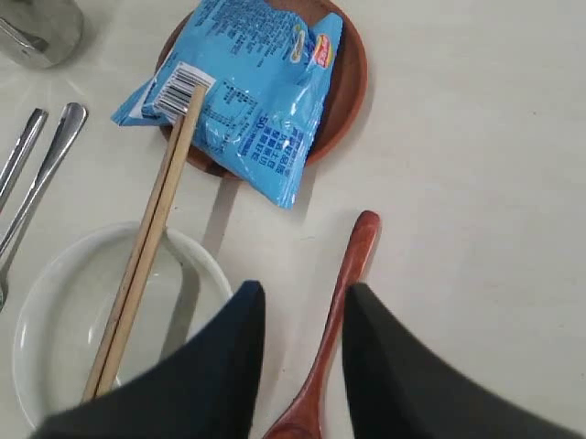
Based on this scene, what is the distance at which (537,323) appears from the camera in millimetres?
260

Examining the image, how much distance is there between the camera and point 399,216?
0.288m

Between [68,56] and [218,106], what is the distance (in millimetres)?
163

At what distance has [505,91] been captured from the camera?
29.7 centimetres

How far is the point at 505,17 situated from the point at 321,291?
0.223 metres

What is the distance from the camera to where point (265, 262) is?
295 millimetres

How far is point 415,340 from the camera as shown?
8.5 cm

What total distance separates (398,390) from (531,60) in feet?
0.973

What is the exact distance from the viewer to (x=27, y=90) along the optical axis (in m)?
0.357

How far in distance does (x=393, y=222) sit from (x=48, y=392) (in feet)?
0.730

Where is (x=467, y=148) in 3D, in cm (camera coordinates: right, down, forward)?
(11.3, -3.4, 29.2)

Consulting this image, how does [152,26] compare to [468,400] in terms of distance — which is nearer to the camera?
[468,400]

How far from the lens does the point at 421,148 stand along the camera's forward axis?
297mm

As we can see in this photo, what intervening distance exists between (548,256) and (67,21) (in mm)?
363

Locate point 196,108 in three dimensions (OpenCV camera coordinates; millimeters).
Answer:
(-55, -54, 262)

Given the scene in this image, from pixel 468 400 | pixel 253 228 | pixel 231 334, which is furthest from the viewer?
pixel 253 228

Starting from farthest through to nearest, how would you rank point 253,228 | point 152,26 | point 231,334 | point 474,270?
point 152,26 → point 253,228 → point 474,270 → point 231,334

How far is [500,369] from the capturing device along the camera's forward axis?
25.7 cm

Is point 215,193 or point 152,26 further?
point 152,26

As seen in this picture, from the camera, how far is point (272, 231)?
0.299 m

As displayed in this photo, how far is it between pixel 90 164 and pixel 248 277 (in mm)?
147

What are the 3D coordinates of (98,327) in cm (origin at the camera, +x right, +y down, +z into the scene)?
(-12.3, 8.0, 28.9)

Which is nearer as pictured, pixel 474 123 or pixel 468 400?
pixel 468 400
